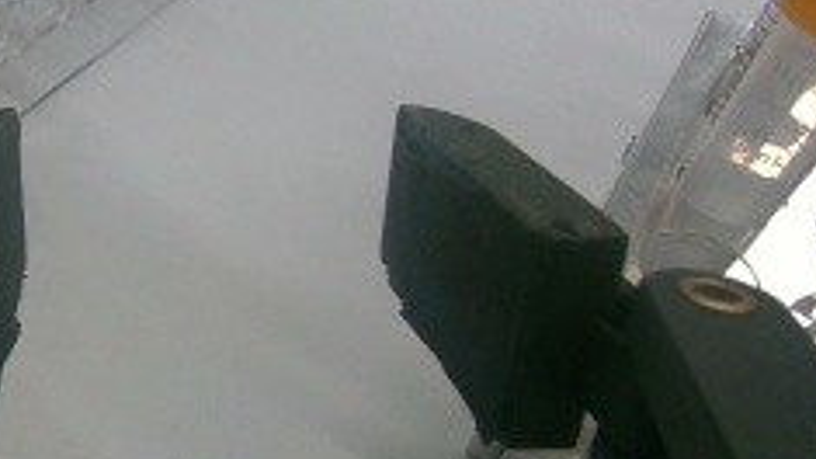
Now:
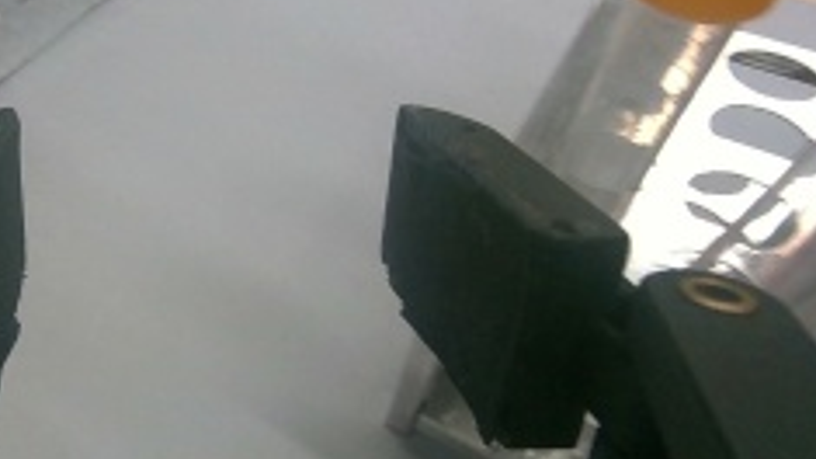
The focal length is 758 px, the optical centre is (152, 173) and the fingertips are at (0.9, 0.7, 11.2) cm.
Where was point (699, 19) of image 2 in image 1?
out of view
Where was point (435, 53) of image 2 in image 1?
[508, 65]
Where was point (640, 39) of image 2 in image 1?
[774, 66]
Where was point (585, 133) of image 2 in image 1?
[707, 164]
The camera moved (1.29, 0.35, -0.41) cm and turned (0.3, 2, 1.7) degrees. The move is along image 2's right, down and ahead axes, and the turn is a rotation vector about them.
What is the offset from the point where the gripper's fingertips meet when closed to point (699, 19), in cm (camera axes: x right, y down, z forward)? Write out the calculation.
Match in image 1: out of view, so can't triangulate
Depth ≈ 11.3 cm
Right of the camera = (x - centre x) * depth / focal length = (699 - 152) * 11.3 / 758 = 8.2 cm
Down from the camera = (y - centre y) * depth / focal length = (19 - 173) * 11.3 / 758 = -2.3 cm
From the fingertips = (right, down, depth) - fingertips = (8.2, -2.3, 11.3) - (0.9, 0.7, 11.2) = (7.3, -3.0, 0.1) cm
Between the fingers? no
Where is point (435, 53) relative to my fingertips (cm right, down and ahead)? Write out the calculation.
Match in image 1: (508, 65)
Lens distortion: small
Without the rotation = (508, 65) rotated by (-0.3, -2, -1.7) degrees = (473, 61)
Parallax in x = 473 - 435 = 38 px
Pixels from centre = 473 - 152 = 321 px
Depth = (focal length * move right - pixels from centre * move ahead) / parallax = (758 * 1.29 - 321 * (-0.41)) / 38 = (977.82 - (-131.61)) / 38 = 1109.43 / 38 = 29.2 cm
Right of the camera = (x - centre x) * depth / focal length = (435 - 152) * 29.2 / 758 = 10.9 cm
Down from the camera = (y - centre y) * depth / focal length = (53 - 173) * 29.2 / 758 = -4.6 cm
From the fingertips = (right, down, depth) - fingertips = (10.9, -4.6, 29.2) - (0.9, 0.7, 11.2) = (10.0, -5.3, 18.0) cm
Between the fingers? no
